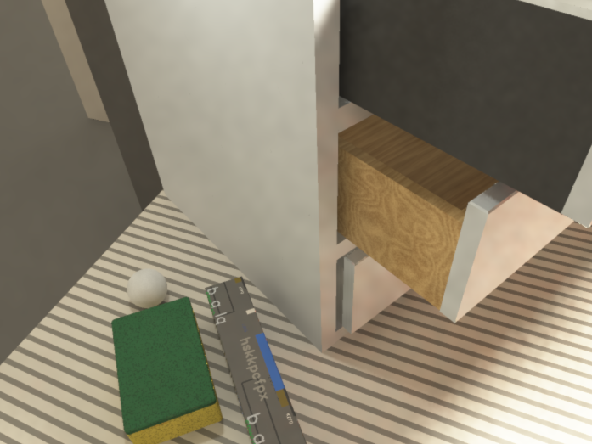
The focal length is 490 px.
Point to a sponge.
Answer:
(163, 373)

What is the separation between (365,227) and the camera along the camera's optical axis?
347 millimetres

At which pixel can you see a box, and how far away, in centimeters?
(260, 388), 38.3 centimeters

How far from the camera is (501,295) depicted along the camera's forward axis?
49.3 cm

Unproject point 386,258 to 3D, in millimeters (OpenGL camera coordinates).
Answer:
(63, -26, -345)

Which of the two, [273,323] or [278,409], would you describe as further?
[273,323]

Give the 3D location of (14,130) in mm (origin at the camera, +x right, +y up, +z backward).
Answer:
(-1200, 391, -2079)

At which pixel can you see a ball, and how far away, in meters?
(147, 288), 0.477 meters

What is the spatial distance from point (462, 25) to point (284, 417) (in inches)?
11.33

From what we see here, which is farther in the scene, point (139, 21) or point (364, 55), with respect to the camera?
point (139, 21)

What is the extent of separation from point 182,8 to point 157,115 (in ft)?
0.571

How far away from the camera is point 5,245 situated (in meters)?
1.574

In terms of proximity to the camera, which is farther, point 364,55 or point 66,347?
point 66,347

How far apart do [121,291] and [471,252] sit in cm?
38.1

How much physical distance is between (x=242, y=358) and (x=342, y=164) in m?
0.184

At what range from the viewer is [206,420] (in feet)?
1.319

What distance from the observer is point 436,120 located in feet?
0.816

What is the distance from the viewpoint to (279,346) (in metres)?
0.462

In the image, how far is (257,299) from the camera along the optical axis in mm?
504

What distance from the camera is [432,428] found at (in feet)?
1.315
